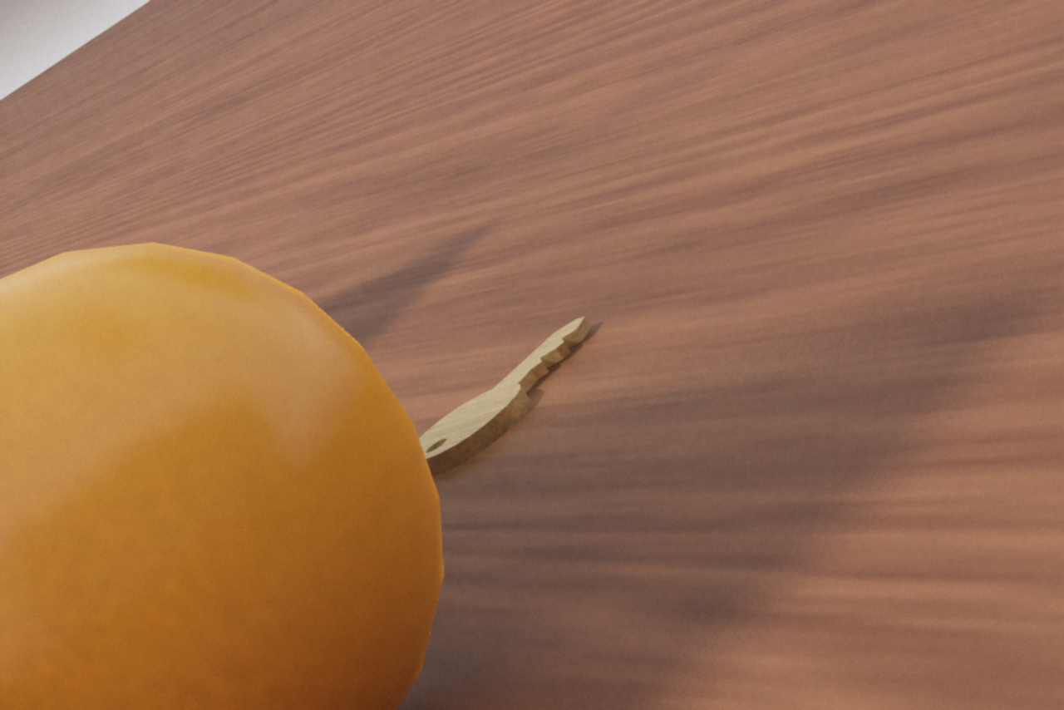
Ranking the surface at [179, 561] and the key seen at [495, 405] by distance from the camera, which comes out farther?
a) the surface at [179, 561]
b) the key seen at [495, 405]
b)
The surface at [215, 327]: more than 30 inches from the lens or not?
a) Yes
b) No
b)
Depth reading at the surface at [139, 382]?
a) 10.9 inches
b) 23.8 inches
a)
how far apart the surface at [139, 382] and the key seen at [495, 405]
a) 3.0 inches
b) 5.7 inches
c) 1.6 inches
b)
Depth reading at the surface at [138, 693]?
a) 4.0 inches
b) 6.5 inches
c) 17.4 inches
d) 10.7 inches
d)
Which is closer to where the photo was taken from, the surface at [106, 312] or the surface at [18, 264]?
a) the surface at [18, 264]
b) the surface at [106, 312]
b)
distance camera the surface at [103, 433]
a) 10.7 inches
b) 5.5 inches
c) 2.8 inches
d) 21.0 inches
a)
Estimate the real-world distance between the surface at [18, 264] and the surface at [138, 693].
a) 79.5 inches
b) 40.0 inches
b)
